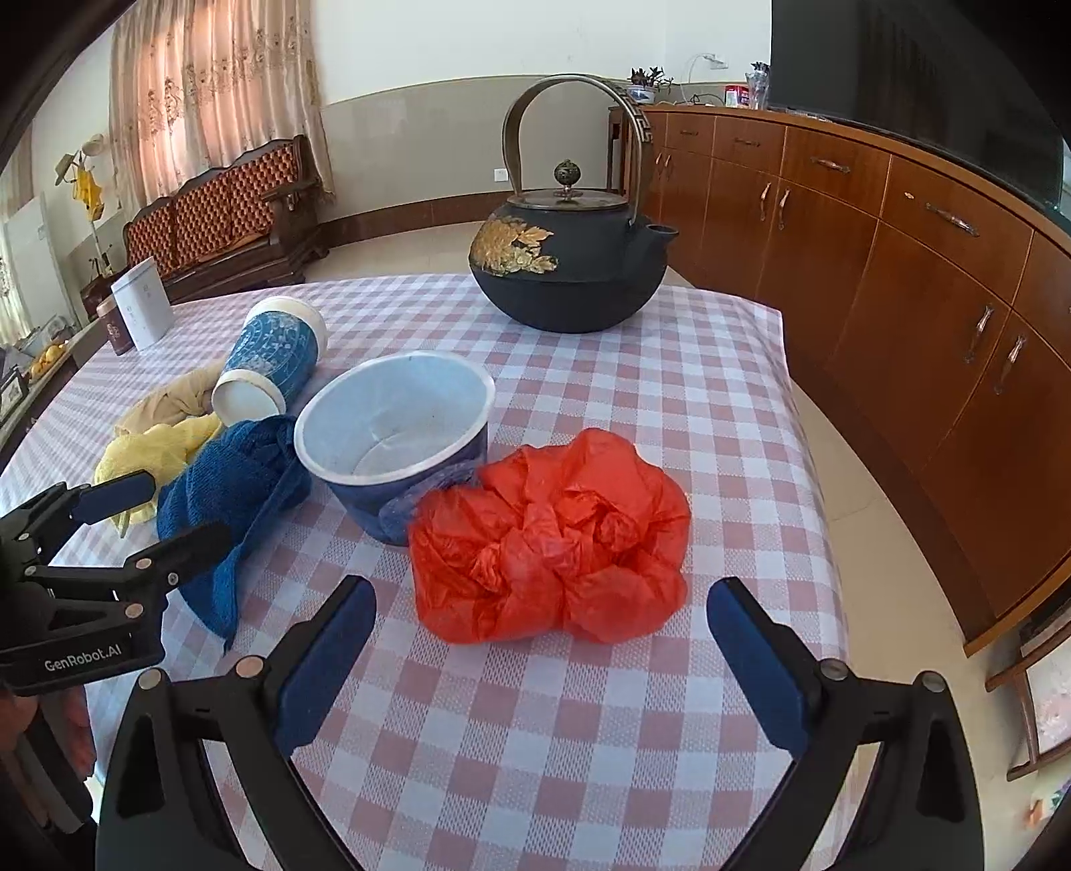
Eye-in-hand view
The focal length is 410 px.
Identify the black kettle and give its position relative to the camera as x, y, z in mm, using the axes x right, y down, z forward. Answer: (16, -123, 227)
